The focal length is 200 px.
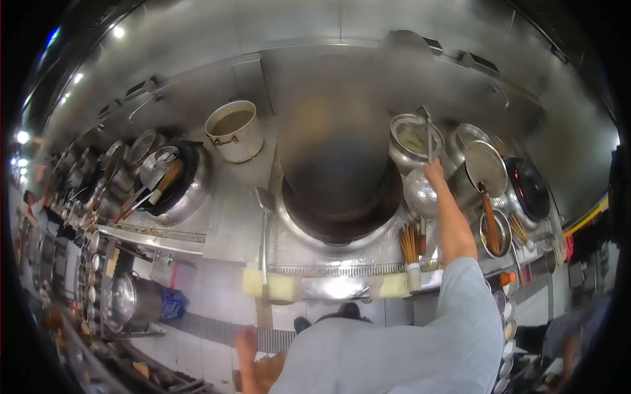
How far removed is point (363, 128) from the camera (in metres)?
1.012

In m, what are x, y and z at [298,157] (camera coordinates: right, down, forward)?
(-0.100, -0.204, 1.009)

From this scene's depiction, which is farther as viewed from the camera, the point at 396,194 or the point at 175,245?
the point at 175,245

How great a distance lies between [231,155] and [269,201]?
0.335m

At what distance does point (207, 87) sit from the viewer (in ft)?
3.173

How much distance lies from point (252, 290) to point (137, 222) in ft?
3.587

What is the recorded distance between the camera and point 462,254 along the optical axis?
0.361m

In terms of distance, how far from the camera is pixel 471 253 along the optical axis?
35.2 cm

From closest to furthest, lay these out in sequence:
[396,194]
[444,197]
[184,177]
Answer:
1. [444,197]
2. [396,194]
3. [184,177]

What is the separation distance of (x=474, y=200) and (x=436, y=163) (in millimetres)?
625

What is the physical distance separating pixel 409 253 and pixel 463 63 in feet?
4.036

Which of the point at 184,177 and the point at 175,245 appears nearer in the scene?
the point at 175,245

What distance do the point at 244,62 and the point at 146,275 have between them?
7.063 ft

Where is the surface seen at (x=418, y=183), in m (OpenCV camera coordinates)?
(0.502, -0.069, 0.924)

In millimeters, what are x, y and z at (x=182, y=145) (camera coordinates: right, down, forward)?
(-845, -322, 1015)

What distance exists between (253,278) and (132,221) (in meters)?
1.180

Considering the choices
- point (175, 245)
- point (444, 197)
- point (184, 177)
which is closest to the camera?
point (444, 197)

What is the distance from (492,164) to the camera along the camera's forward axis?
769 millimetres

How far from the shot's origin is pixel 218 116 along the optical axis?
3.124 feet

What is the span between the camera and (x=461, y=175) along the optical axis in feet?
2.931

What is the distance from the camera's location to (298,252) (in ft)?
2.800

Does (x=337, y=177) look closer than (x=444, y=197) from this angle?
No

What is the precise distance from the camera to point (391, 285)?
2.337 ft
